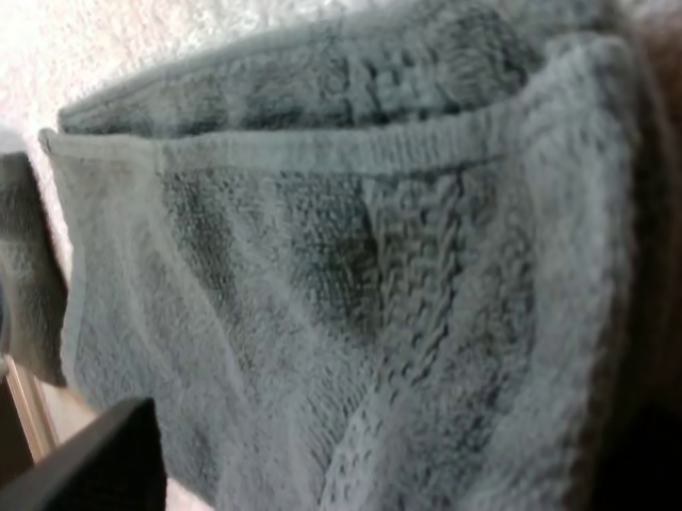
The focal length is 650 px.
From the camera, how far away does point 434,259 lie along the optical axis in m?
0.12

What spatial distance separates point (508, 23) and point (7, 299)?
0.36m

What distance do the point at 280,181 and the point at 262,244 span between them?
19 mm

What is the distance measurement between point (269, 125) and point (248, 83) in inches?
0.44

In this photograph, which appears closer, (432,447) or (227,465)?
(432,447)

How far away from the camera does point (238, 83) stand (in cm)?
15.0

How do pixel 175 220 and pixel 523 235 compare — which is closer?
pixel 523 235

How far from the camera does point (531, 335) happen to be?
103mm

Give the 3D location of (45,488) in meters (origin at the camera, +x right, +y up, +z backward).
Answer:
(-0.034, -0.025, -0.074)

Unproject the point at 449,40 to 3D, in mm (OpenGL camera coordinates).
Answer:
(16, 35, -102)

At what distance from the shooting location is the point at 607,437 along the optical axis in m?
0.09

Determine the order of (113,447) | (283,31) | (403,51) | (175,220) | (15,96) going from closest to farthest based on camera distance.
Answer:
1. (113,447)
2. (403,51)
3. (283,31)
4. (175,220)
5. (15,96)

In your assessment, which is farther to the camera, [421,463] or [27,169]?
[27,169]

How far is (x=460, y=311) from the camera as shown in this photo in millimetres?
114

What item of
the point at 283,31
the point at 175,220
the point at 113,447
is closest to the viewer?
the point at 113,447

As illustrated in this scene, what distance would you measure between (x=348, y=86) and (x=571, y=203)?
0.05m

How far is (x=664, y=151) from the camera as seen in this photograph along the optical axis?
0.296 ft

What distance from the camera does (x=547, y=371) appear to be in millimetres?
99

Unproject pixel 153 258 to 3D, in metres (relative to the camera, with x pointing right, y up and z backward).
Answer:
(-0.063, 0.002, -0.210)

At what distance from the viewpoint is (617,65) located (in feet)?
0.28

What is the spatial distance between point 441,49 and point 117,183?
0.461ft

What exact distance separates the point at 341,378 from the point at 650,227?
0.254 ft

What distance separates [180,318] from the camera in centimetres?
21.0
